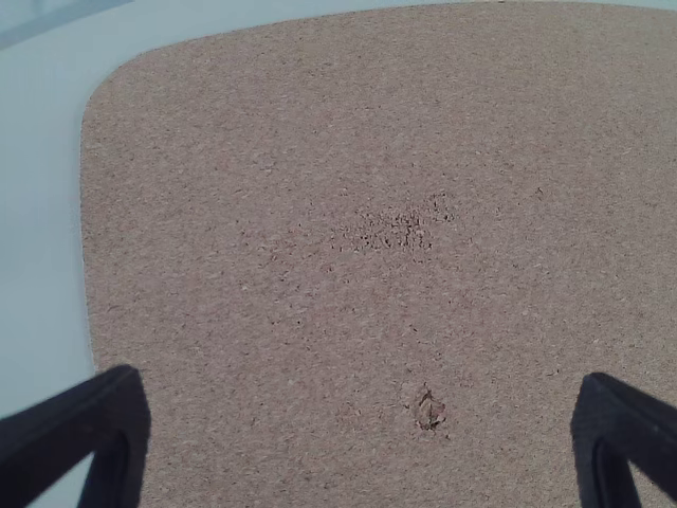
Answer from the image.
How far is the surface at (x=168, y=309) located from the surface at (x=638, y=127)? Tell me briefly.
Somewhere around 23.3 cm.

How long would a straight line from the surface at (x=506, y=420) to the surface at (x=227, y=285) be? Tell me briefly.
~11.6 cm

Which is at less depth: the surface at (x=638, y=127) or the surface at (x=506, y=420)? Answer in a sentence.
That would be the surface at (x=506, y=420).

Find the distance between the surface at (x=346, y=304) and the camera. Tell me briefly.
Approximately 21.5 cm.

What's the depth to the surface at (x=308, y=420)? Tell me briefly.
Looks like 20.0 cm.

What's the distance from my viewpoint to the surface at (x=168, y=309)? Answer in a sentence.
I'd estimate 21.0 cm.

